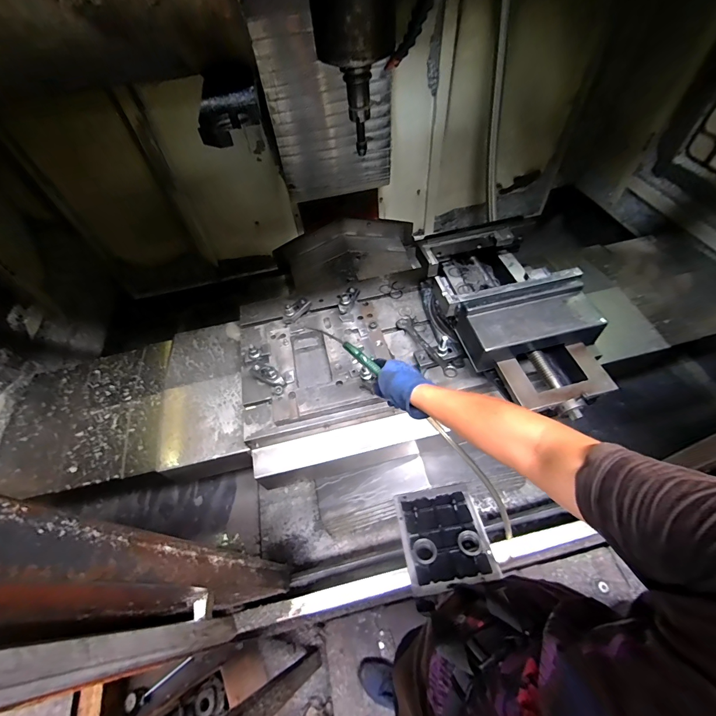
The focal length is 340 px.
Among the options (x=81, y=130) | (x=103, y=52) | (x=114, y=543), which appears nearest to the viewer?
(x=114, y=543)

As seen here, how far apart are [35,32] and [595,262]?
1.42 metres

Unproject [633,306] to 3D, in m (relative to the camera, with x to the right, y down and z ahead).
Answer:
(0.826, -0.153, 1.011)

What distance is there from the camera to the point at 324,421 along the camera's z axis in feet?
2.86

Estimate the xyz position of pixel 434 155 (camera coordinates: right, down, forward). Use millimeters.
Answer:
(318, -846, 1407)

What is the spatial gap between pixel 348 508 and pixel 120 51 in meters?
1.08

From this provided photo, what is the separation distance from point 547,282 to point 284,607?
3.190ft

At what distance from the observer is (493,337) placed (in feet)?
2.46

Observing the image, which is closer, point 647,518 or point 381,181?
point 647,518

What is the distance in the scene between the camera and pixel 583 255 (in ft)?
3.72

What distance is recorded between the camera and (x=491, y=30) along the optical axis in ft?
3.51

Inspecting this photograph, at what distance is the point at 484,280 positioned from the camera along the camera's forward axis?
3.054ft

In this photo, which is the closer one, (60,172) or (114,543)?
(114,543)

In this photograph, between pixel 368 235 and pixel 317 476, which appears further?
pixel 368 235

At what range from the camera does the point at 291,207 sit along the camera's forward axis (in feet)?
4.82

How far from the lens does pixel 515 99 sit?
135.5cm

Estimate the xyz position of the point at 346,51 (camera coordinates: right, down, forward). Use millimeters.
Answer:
(-21, -556, 612)

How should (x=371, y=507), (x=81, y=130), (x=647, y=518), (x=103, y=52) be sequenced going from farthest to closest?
(x=81, y=130) > (x=371, y=507) > (x=103, y=52) > (x=647, y=518)

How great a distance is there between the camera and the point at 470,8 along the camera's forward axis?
1046mm

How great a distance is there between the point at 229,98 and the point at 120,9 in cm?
17.0

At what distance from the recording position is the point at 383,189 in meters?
1.50

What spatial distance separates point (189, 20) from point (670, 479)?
826 millimetres

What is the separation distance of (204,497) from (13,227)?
1129 mm
